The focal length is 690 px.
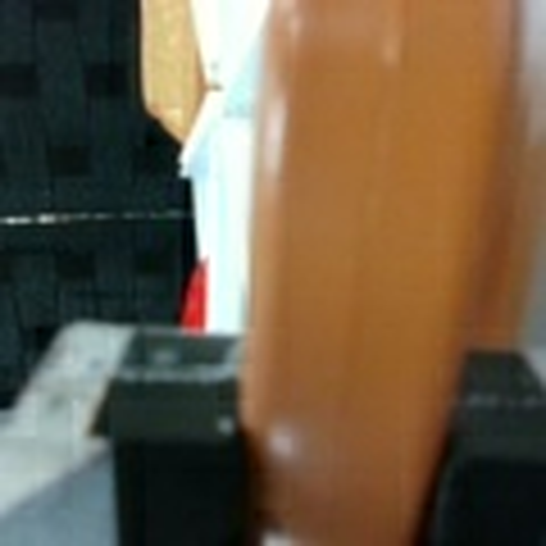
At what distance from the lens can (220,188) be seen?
191mm

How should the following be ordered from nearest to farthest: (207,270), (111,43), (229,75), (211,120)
(229,75) < (211,120) < (207,270) < (111,43)

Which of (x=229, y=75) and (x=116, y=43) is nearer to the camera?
(x=229, y=75)

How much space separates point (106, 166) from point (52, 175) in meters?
0.049

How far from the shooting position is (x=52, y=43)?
580 millimetres

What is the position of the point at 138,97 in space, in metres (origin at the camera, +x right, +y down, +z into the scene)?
(-0.138, -0.174, 0.613)

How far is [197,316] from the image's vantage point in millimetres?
282

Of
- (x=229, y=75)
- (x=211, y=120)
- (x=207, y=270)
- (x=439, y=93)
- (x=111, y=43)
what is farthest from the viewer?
(x=111, y=43)

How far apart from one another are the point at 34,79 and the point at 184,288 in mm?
239

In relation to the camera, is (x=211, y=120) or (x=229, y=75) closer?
(x=229, y=75)

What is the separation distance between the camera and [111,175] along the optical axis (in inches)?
25.34

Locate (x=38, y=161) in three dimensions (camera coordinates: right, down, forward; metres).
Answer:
(-0.231, -0.120, 0.626)

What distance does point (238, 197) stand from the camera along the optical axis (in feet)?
0.629

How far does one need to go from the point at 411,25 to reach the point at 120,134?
24.43 inches

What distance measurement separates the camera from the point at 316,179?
4.5 cm

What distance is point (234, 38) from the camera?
0.485 feet

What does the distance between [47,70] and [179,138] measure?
36.7 centimetres

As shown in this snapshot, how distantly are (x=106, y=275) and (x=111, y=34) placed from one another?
22.7cm

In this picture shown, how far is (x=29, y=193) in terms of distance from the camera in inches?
25.15

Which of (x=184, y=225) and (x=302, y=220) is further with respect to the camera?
(x=184, y=225)

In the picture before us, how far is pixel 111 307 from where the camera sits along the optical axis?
2.311ft

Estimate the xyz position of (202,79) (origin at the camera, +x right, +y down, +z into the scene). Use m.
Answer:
(-0.035, -0.081, 0.261)

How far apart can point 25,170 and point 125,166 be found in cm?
8.7
